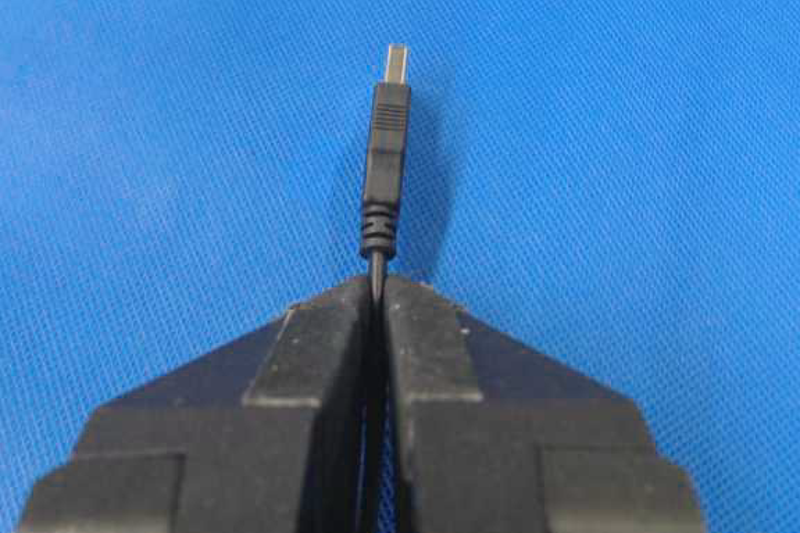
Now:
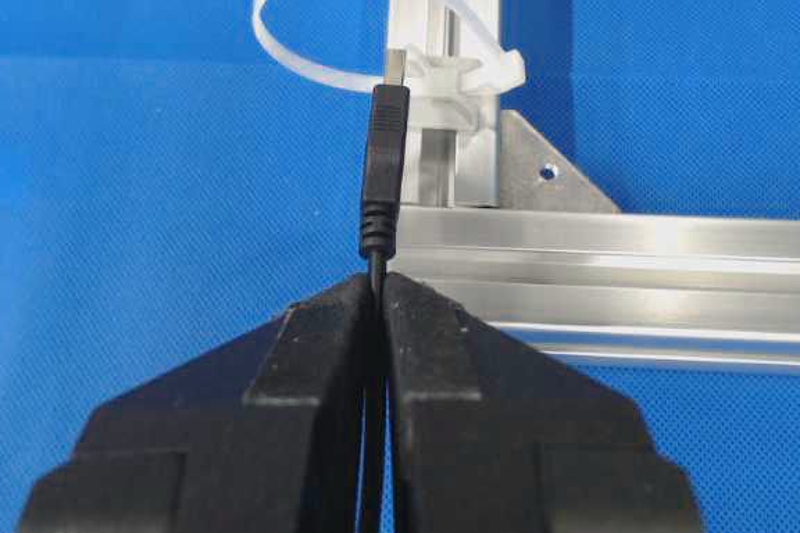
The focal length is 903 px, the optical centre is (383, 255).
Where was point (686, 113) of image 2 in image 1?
out of view
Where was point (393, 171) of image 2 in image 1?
moved
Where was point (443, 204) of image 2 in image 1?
out of view
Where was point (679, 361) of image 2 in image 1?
out of view
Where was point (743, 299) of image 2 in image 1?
out of view
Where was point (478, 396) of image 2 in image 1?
on the gripper
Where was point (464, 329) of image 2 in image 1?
on the gripper
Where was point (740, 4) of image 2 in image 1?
out of view
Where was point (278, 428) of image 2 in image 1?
on the gripper
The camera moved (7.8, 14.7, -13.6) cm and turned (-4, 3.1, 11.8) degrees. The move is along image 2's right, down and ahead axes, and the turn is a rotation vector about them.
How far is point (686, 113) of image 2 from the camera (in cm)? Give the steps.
In image 1: out of view, so can't triangulate
Estimated depth ≈ 25.3 cm
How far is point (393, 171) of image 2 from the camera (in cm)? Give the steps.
In image 1: it moved, so can't triangulate
Estimated depth ≈ 16.2 cm
